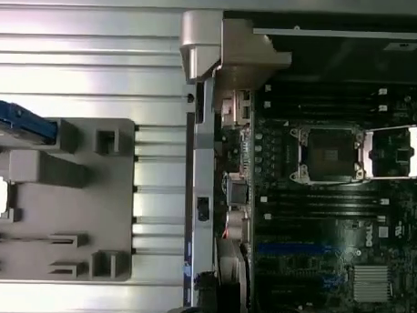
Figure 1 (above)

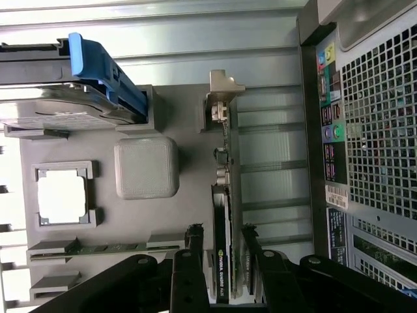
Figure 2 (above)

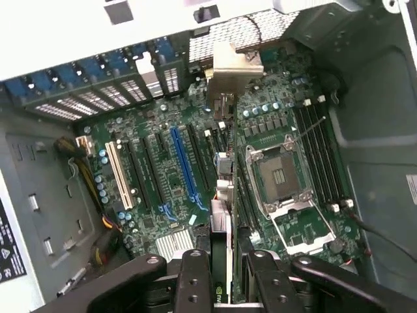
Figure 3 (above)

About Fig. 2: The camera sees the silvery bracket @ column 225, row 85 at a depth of 140 millimetres.
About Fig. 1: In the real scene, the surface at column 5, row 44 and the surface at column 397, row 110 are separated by 519 millimetres, point to point.
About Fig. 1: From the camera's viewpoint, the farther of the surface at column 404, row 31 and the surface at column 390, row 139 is the surface at column 390, row 139.
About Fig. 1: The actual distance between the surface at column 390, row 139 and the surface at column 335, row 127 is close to 72 millimetres.
